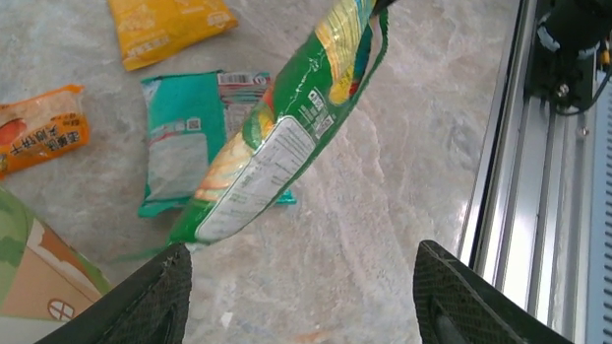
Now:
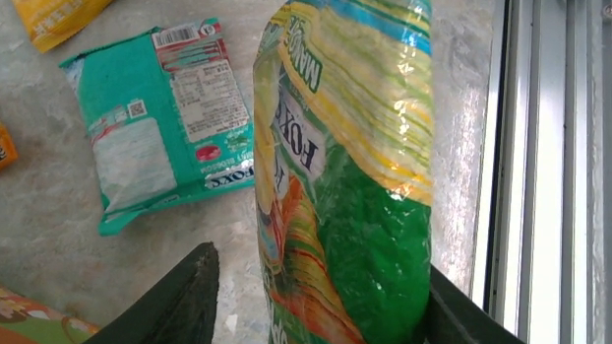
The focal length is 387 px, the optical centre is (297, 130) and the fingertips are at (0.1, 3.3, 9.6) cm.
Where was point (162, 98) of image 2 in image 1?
[215, 120]
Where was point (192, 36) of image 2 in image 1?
[247, 82]
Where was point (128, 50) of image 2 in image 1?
[196, 81]
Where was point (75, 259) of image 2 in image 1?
[106, 236]
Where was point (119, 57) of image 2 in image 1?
[189, 84]
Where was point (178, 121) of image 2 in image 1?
[223, 141]
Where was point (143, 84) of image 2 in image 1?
[203, 107]
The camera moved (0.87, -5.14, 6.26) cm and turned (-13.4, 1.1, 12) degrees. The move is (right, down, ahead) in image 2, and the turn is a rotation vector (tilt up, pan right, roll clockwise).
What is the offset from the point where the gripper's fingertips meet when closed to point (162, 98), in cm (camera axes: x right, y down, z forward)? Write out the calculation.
Same point in image 1: (215, 120)
Lens distortion: small
Without the rotation = (215, 120) rotated by (13.4, -1.1, -12) degrees = (195, 47)
Parallax in y = 47 − 98 = -51 px
Pixels from centre = 47 − 130 = -83 px
Depth = (focal length × move down − pixels from centre × move ahead) / parallax = (387 × (-5.14) − (-83) × 6.26) / (-51) = (-1989.18 − (-519.58)) / (-51) = -1469.6 / (-51) = 28.8 cm
Right of the camera = (x − centre x) × depth / focal length = (162 − 297) × 28.8 / 387 = -10.0 cm
Down from the camera = (y − centre y) × depth / focal length = (98 − 130) × 28.8 / 387 = -2.4 cm
From the fingertips = (right, down, depth) − fingertips = (-10.0, -2.4, 28.8) − (0.1, 3.3, 9.6) = (-10.1, -5.7, 19.2) cm
Is that point where the fingertips would close? no
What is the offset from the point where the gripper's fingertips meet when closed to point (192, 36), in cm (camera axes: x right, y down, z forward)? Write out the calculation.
Same point in image 1: (247, 82)
Lens distortion: small
Without the rotation = (247, 82) rotated by (13.4, -1.1, -12) degrees = (217, -1)
Parallax in y = -1 − 36 = -37 px
Pixels from centre = -1 − 130 = -131 px
Depth = (focal length × move down − pixels from centre × move ahead) / parallax = (387 × (-5.14) − (-131) × 6.26) / (-37) = (-1989.18 − (-820.06)) / (-37) = -1169.12 / (-37) = 31.6 cm
Right of the camera = (x − centre x) × depth / focal length = (192 − 297) × 31.6 / 387 = -8.6 cm
Down from the camera = (y − centre y) × depth / focal length = (36 − 130) × 31.6 / 387 = -7.7 cm
From the fingertips = (right, down, depth) − fingertips = (-8.6, -7.7, 31.6) − (0.1, 3.3, 9.6) = (-8.7, -11.0, 22.0) cm
Is that point where the fingertips would close? no
